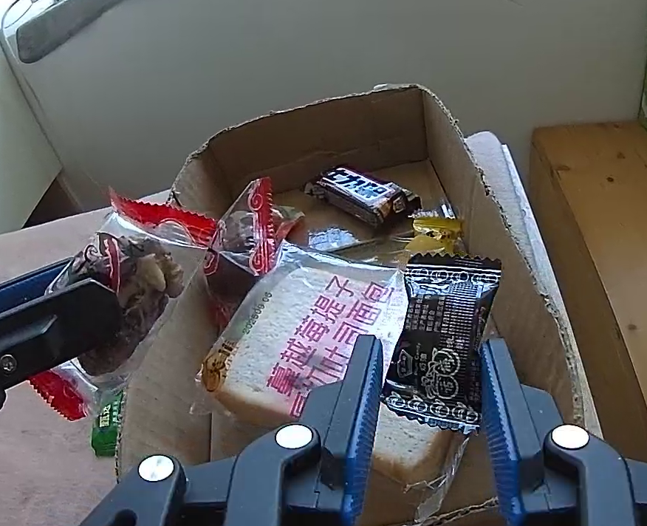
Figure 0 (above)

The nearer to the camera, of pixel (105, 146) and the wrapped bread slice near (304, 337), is the wrapped bread slice near (304, 337).
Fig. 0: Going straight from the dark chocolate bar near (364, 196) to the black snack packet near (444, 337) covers 16.8 cm.
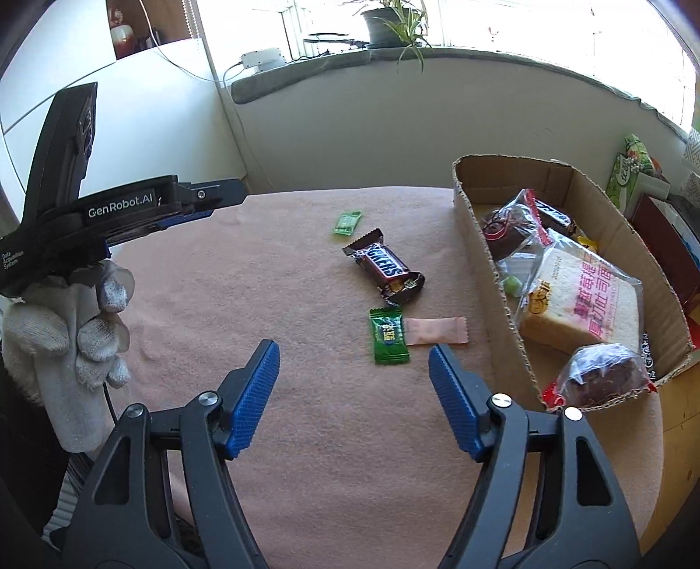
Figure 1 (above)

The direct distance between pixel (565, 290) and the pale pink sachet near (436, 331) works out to 10.2 cm.
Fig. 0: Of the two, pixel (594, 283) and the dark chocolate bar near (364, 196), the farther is pixel (594, 283).
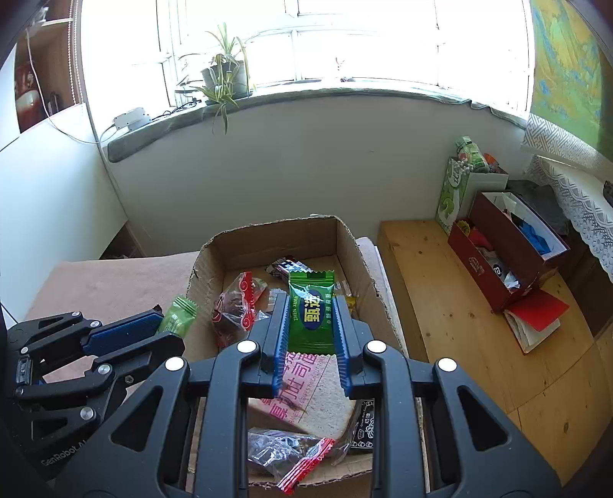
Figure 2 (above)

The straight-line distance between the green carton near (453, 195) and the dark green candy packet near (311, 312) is 71.5 cm.
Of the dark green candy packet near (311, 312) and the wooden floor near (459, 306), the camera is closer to the dark green candy packet.
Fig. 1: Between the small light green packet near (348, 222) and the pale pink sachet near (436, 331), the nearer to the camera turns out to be the pale pink sachet.
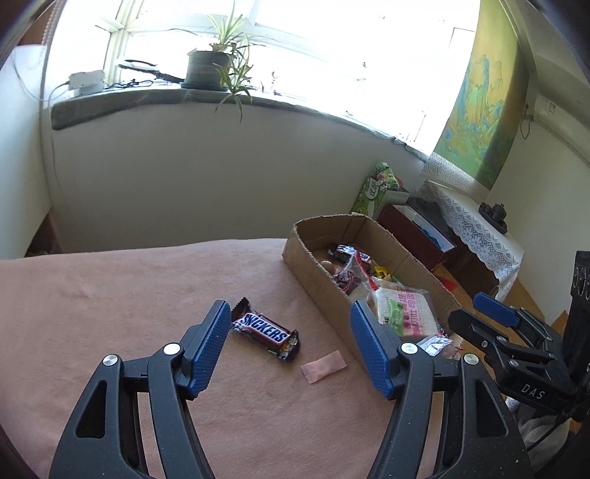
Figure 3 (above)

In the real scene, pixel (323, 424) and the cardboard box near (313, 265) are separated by 17.3 cm, point to point.
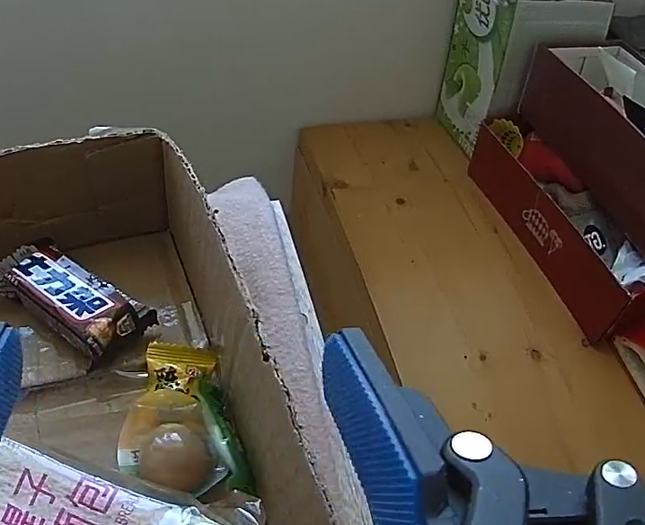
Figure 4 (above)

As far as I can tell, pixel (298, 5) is 62.1 cm from the camera.
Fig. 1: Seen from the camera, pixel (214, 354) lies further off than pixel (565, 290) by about 7.0 cm.
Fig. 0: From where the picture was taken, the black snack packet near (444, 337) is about 11.7 cm away.
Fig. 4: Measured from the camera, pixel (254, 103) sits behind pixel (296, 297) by 44.8 cm.
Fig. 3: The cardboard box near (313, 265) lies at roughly 25.6 cm from the camera.
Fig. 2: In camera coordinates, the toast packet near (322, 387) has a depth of 15.2 cm.
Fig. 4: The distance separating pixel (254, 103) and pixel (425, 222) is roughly 27.1 cm.
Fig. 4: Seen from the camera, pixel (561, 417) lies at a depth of 51.1 cm.
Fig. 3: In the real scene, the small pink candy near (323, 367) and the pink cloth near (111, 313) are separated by 24.4 cm, point to point.
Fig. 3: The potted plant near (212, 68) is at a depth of 43.5 cm.
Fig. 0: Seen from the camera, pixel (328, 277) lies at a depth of 20.7 cm.
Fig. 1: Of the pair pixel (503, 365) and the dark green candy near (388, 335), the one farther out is the dark green candy near (388, 335).
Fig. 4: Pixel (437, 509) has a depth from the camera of 7.8 cm.
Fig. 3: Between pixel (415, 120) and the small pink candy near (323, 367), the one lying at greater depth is pixel (415, 120).
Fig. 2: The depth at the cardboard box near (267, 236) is 29.2 cm.
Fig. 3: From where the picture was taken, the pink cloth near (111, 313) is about 18.6 cm away.
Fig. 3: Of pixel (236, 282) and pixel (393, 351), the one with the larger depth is pixel (236, 282).
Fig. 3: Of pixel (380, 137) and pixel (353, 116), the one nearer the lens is pixel (380, 137).
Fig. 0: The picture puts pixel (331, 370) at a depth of 18.2 cm.
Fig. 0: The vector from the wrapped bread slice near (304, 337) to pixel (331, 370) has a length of 2.0 cm.
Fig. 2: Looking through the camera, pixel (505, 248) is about 46.5 cm away.
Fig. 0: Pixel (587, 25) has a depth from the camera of 56.4 cm.
